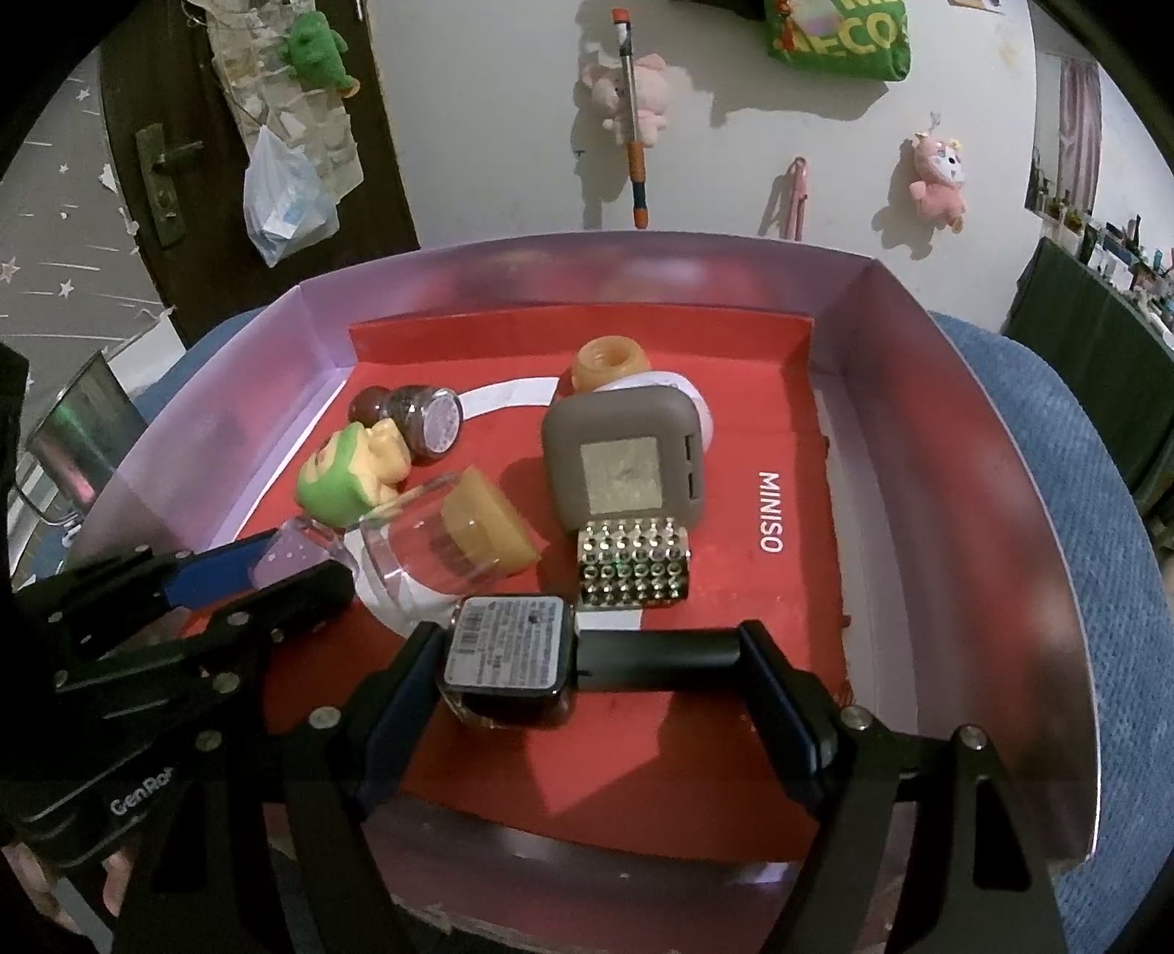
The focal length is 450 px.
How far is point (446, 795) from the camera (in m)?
0.102
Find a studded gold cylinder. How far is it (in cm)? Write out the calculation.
Location: (633, 561)
Opposite edges: (577, 562), (689, 562)
Size in the image = 689 - 577 = 112 px
Actual size: about 3.0 cm
Depth = focal length * actual size / size in the image = 450 * 3.0 / 112 = 12.1 cm
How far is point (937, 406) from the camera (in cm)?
10.9
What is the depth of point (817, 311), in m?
0.174
